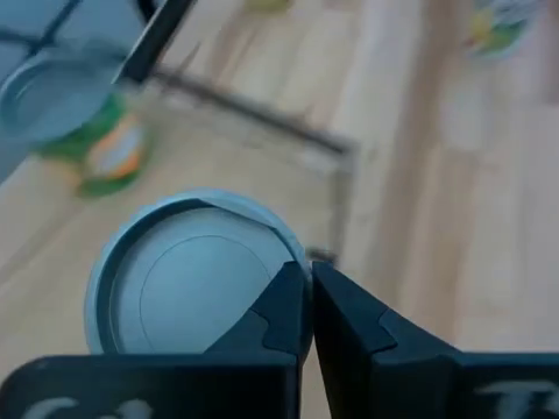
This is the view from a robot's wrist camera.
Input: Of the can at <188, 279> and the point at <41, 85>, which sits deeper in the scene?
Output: the point at <41, 85>
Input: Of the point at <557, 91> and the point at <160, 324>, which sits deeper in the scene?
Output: the point at <557, 91>
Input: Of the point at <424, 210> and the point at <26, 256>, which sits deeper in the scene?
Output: the point at <424, 210>
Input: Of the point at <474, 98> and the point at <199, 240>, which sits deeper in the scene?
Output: the point at <474, 98>
